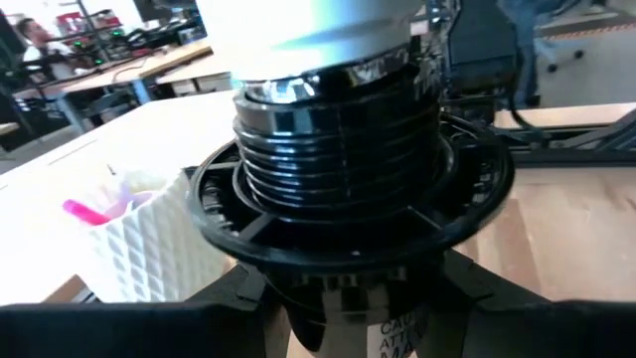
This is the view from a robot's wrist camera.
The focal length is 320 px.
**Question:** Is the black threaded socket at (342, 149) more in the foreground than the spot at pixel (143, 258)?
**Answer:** yes

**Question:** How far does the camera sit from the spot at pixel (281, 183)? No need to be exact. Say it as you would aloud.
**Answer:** six centimetres

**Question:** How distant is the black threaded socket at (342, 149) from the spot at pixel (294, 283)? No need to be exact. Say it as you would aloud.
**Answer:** three centimetres

